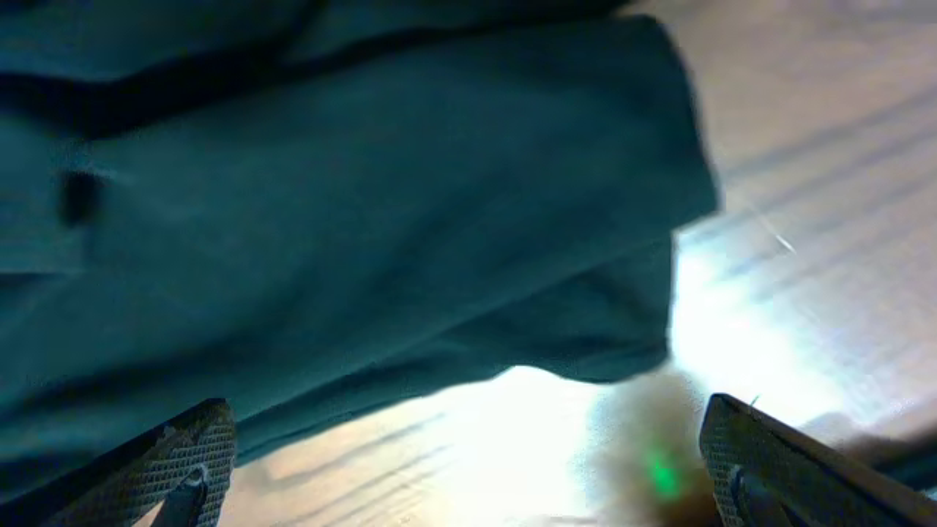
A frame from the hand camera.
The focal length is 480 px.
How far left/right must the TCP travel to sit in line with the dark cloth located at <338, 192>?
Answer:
Estimate: 1.8 inches left.
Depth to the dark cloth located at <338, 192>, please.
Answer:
Close to 6.6 inches.
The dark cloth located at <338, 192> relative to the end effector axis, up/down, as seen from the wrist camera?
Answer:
The dark cloth located at <338, 192> is 0.9 inches up.
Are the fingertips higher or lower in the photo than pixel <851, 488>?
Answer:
In the photo, the fingertips appear higher than pixel <851, 488>.
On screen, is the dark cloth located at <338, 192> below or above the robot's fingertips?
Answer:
In the image, the dark cloth located at <338, 192> is above the robot's fingertips.
